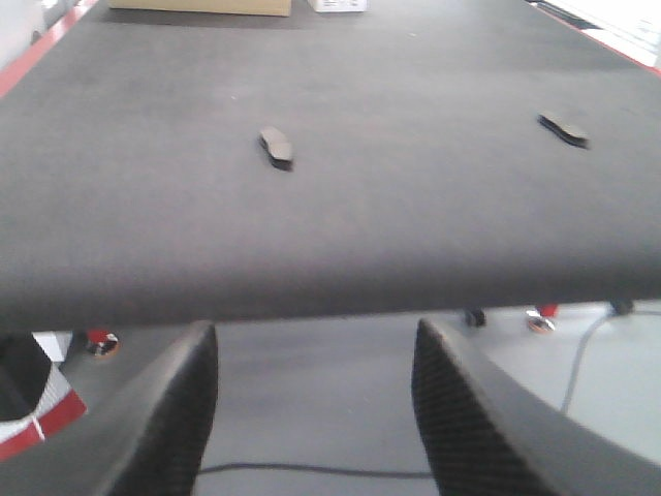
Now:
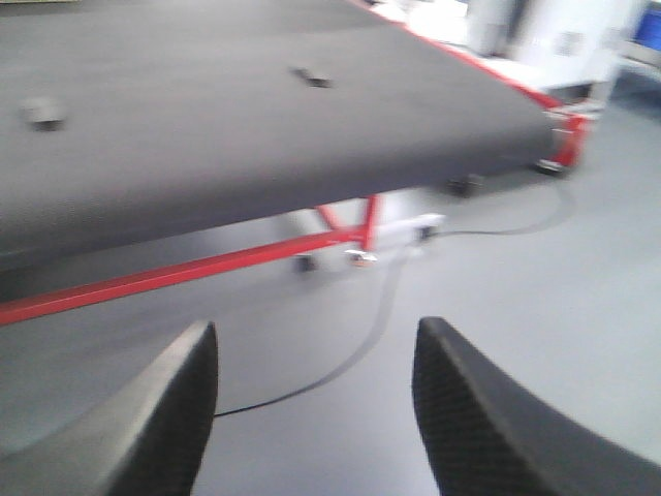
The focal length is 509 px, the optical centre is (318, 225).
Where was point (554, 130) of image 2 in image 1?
out of view
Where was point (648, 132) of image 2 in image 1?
out of view
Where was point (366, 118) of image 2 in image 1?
[646, 198]
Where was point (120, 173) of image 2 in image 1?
[358, 235]
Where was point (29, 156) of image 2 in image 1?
[264, 200]
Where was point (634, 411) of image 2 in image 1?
out of view
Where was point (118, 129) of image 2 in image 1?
[351, 177]
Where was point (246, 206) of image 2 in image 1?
[495, 296]
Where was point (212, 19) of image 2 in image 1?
[432, 46]
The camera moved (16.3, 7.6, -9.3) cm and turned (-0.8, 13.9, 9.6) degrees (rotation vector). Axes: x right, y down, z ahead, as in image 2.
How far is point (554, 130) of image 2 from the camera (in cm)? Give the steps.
Same point in image 1: out of view, so can't triangulate
Depth: about 89.5 cm
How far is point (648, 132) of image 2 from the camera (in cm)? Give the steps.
Same point in image 1: out of view, so can't triangulate
Depth: about 292.4 cm
